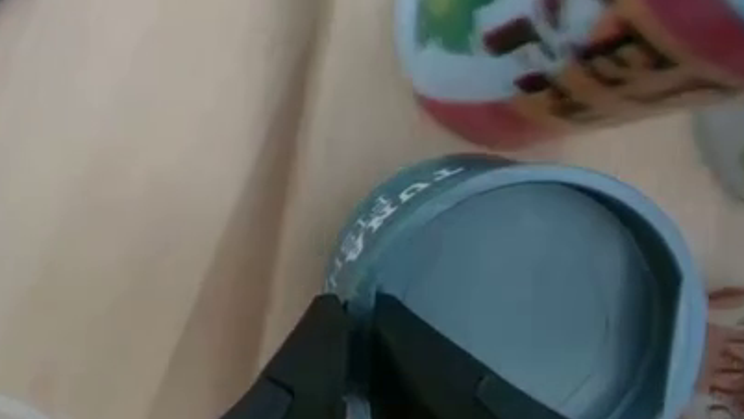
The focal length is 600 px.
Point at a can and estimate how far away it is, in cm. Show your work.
Location: (530, 254)
Opposite edges: (368, 197), (699, 349)
Apparent size = sqrt((699 - 368)^2 + (349 - 197)^2) = 364 px
True size ≈ 7.2 cm
Distance from the camera = focal length * true size / apparent size = 600 * 7.2 / 364 = 11.9 cm
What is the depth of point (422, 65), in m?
0.14
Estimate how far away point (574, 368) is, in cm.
12.3
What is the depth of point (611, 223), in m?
0.12
